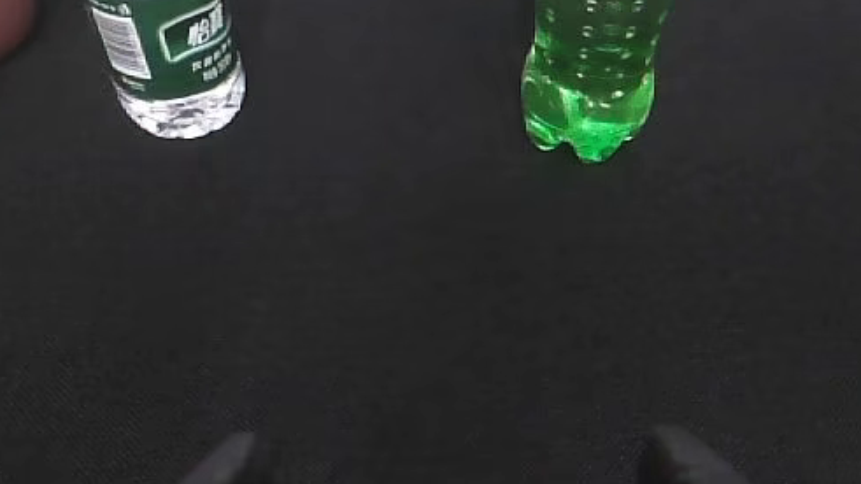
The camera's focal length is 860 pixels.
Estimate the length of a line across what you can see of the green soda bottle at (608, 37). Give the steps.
Physical size ≈ 4.8 cm
Opposite edges: (536, 22), (655, 48)
Size in pixels = √((655 - 536)² + (48 - 22)²) = 122 px
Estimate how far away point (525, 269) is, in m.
0.344
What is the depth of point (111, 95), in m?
0.400
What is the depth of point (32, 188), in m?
0.361
